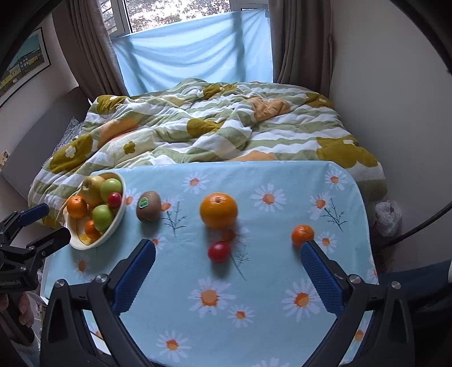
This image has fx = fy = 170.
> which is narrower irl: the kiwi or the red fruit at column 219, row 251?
the red fruit
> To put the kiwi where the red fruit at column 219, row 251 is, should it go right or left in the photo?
right
